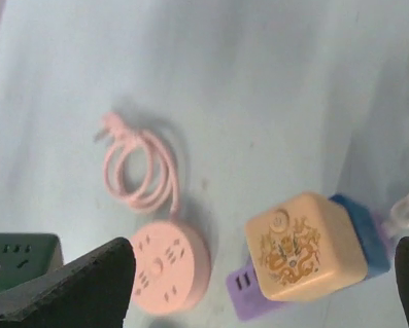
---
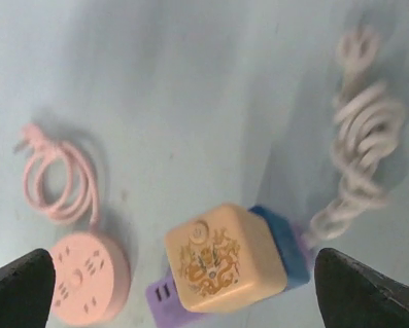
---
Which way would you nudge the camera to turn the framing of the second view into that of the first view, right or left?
left
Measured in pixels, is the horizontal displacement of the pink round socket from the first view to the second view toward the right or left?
left
